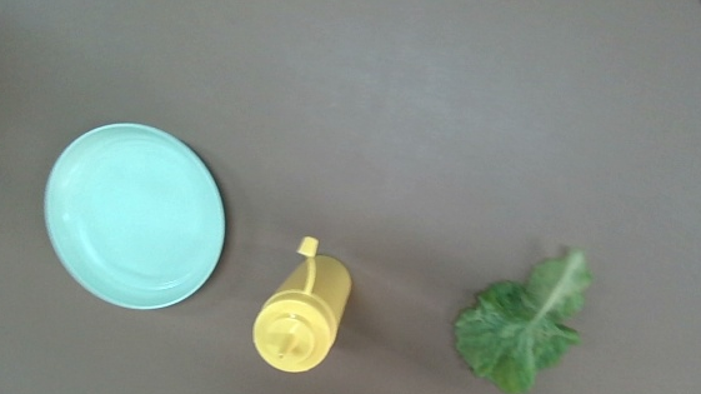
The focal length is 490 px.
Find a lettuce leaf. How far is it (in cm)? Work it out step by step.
Position in the image: (521, 328)
Endpoints: (472, 369), (586, 264)
Size in pixels = √((586 − 472)² + (369 − 264)²) = 155 px
Real size ≈ 16.4 cm
Distance from the camera = focal length × real size ÷ size in pixels = 490 × 16.4 ÷ 155 = 51.8 cm
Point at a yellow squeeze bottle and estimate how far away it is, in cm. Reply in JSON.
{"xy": [300, 324], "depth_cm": 36.5}
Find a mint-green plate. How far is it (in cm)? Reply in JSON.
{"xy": [134, 215], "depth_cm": 53.1}
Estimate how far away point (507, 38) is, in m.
0.466
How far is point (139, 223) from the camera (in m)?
0.533
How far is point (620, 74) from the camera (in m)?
0.464
